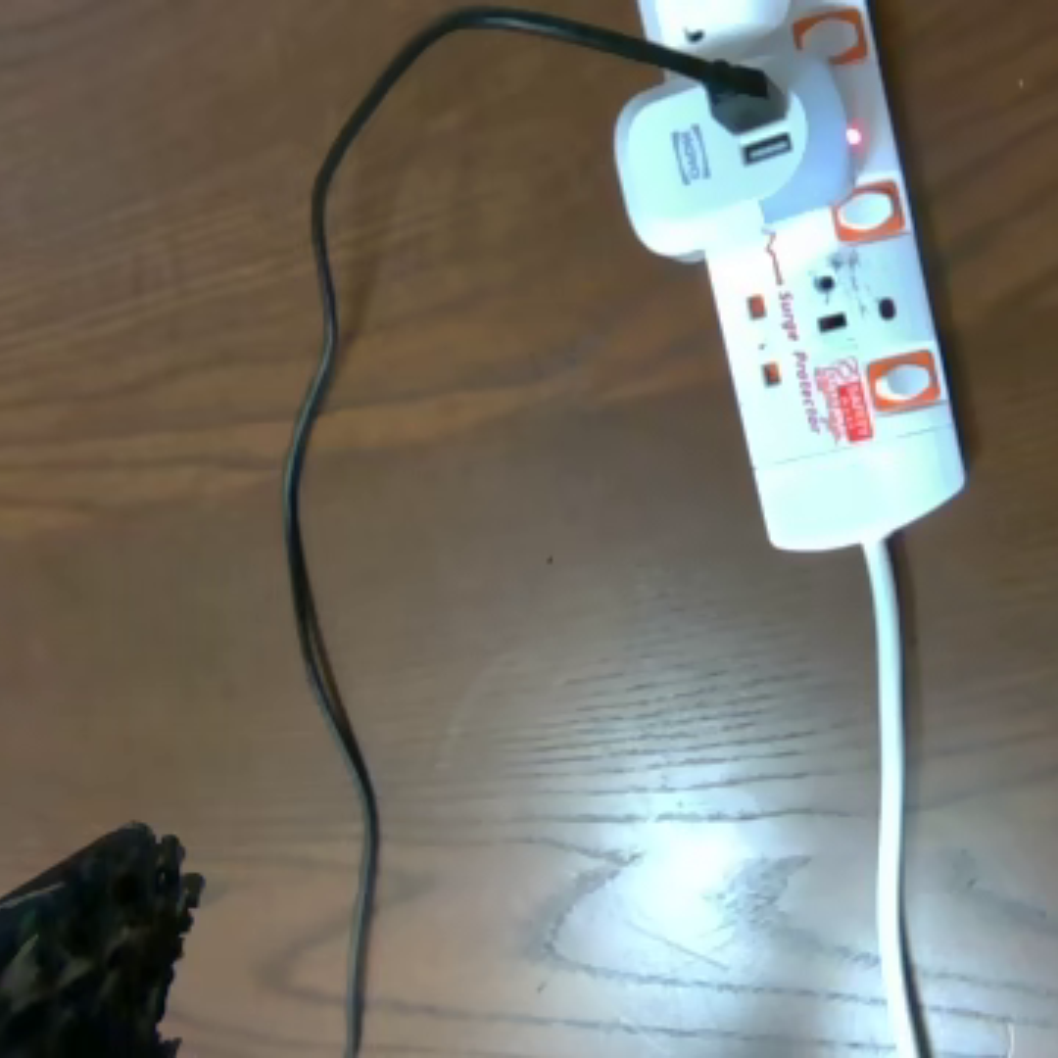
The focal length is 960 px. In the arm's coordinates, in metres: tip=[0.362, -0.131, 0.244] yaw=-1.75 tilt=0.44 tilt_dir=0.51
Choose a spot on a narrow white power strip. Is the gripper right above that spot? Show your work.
Narrow white power strip: at (771, 195)
Spot straight below the gripper: (823, 556)
Gap right in the image ≈ -0.012 m
Gap up in the image ≈ 0.111 m
Image right, in the arm's axes = (cos(yaw), sin(yaw)) = (cos(-1.75), sin(-1.75)) = (-0.178, -0.984)
Image up, in the arm's axes = (-sin(yaw), cos(yaw)) = (0.984, -0.178)
Move = gap right · image right + gap up · image up = -0.012 · (-0.178, -0.984) + 0.111 · (0.984, -0.178) = (0.111, -0.008) m
New position = tip + move = (0.362, -0.131) + (0.111, -0.008) = (0.473, -0.139) m
Distance to move = √(0.111² + (-0.008)²) = 0.111 m
Lined up (within 0.02 m)? 0.111 ≥ 0.02, so no
